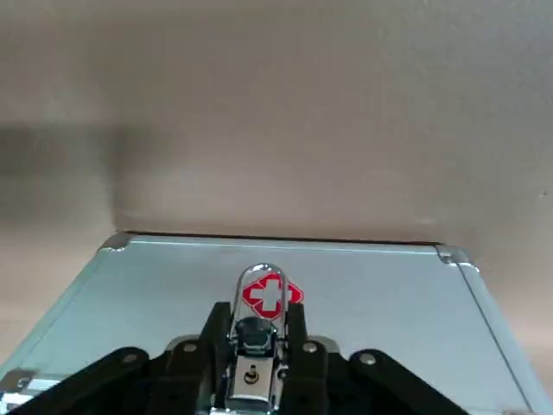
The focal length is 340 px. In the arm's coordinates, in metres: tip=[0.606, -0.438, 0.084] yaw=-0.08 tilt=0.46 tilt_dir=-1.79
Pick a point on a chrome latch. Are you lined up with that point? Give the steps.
Chrome latch: at (251, 356)
Going straight down, the gripper lands at: (260, 320)
Gap right in the image ≈ -0.001 m
Gap up in the image ≈ 0.000 m
Image right, in the arm's axes = (cos(yaw), sin(yaw)) = (cos(-0.08), sin(-0.08)) = (0.997, -0.080)
Image up, in the arm's axes = (-sin(yaw), cos(yaw)) = (0.080, 0.997)
Move = gap right × image right + gap up × image up = -0.001 × (0.997, -0.080) + 0.000 × (0.080, 0.997) = (-0.001, 0.000) m
Goal = tip + move = (0.606, -0.438) + (-0.001, 0.000) = (0.605, -0.438) m
Length of the move = √((-0.001)² + 0.000²) = 0.001 m
Lined up (within 0.02 m)? 0.001 < 0.02, so yes
